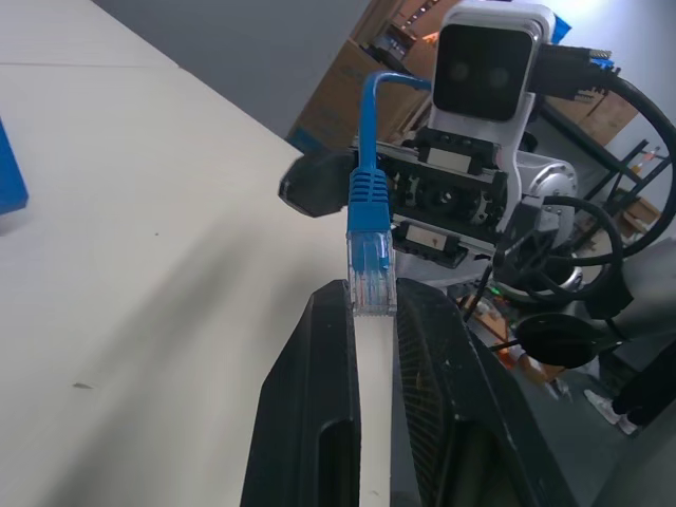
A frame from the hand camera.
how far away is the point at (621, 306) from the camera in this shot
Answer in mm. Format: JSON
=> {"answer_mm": 323}
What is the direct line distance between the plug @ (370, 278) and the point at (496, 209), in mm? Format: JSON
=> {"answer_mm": 115}
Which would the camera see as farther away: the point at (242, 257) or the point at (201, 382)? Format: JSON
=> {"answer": "point at (242, 257)"}
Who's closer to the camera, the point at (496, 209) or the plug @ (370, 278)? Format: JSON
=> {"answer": "plug @ (370, 278)"}
